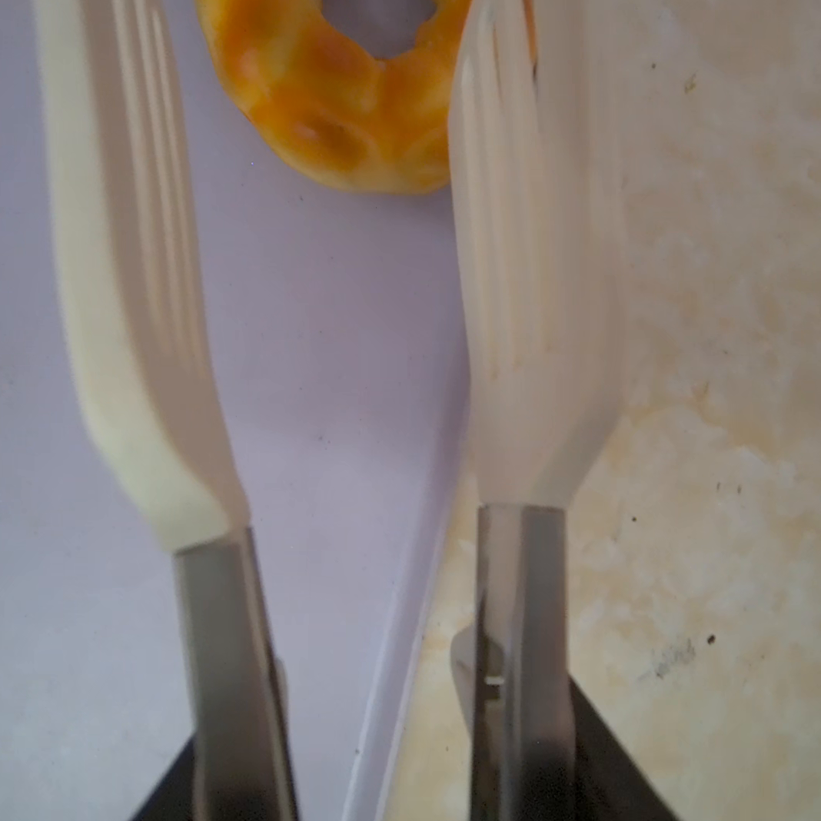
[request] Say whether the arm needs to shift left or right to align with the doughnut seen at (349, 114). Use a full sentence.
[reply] To line up with the doughnut seen at (349, 114), the gripper must shift left.
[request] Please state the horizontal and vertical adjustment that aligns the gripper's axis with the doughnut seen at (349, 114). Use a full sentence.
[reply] It's 10 millimetres left and 86 millimetres up in the gripper's frame.
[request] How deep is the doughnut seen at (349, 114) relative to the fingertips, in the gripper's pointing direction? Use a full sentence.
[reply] In the pointing direction, the distance still to close between the jaws and the doughnut seen at (349, 114) is 99 millimetres.
